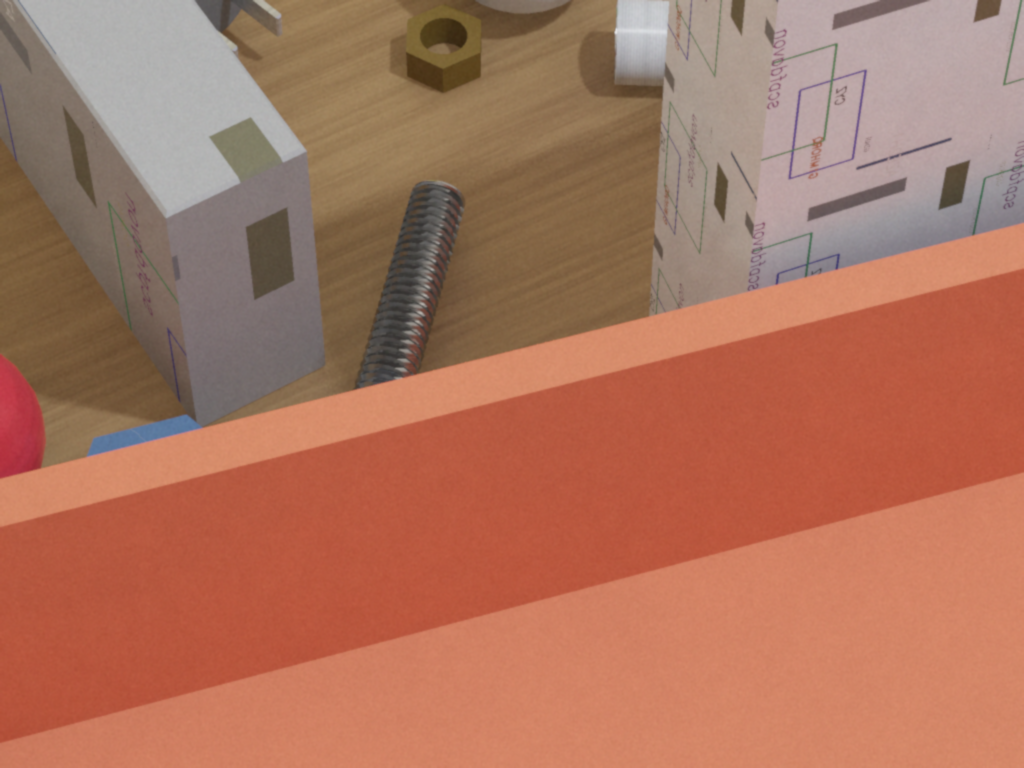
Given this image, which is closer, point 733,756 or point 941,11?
point 941,11

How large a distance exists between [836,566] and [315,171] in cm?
14.5

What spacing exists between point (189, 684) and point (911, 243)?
6.21 inches

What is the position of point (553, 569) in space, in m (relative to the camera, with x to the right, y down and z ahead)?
(0.008, 0.035, 0.583)

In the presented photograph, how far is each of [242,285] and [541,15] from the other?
0.125m

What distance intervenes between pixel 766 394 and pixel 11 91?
0.578ft

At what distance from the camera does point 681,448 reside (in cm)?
56.1

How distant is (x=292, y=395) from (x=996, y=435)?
14.1 cm

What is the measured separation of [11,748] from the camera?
573mm

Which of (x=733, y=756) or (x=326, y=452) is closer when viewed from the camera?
(x=326, y=452)

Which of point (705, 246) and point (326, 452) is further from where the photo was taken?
point (705, 246)

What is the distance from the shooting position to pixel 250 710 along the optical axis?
0.577 m

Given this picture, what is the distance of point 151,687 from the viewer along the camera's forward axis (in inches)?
22.58

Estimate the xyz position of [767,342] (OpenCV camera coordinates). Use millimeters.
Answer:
(45, -7, 541)

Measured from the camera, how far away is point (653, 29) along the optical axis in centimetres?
65.3

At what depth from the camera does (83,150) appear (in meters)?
0.593

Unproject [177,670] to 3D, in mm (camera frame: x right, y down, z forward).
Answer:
(-62, 53, 571)

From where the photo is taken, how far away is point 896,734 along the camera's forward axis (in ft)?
1.885

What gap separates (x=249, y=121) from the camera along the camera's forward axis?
570mm

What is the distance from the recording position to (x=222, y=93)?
0.574m

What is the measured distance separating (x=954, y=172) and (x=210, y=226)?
137 mm
